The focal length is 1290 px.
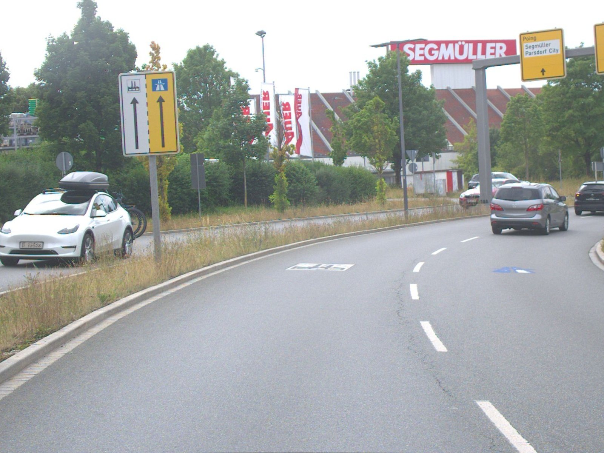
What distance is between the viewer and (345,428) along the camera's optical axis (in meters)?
8.65

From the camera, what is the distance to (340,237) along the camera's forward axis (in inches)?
1450

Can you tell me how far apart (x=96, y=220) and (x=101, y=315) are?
1352 centimetres

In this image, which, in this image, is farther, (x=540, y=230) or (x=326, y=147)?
(x=326, y=147)

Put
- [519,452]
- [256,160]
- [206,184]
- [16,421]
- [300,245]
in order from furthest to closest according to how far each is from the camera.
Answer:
[256,160]
[206,184]
[300,245]
[16,421]
[519,452]

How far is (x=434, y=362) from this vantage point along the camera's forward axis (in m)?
12.0

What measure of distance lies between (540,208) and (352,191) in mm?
34765

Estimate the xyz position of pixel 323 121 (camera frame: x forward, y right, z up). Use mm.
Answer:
(78561, 1312, 6353)

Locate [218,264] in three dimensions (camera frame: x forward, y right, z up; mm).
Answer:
(24753, -1603, -729)

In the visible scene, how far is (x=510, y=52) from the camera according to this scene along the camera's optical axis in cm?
5488

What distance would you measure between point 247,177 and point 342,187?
20.0ft

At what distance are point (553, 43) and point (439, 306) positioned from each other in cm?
3916

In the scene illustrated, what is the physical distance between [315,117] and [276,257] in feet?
167

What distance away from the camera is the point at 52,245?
90.0ft

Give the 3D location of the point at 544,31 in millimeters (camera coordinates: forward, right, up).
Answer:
(54900, 10310, 8201)

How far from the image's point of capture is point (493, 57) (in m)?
55.5

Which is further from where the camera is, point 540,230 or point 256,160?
point 256,160

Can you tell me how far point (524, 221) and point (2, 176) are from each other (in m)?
21.2

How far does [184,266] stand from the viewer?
23125mm

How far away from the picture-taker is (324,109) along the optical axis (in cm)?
7853

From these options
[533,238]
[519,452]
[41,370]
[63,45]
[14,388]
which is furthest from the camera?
[63,45]

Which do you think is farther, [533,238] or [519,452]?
[533,238]

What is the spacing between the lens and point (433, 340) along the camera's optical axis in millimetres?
13809
